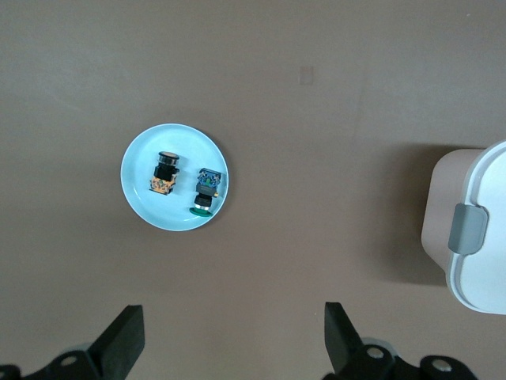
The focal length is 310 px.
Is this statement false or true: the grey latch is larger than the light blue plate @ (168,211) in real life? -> false
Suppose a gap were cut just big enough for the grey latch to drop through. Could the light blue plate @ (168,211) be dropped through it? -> no
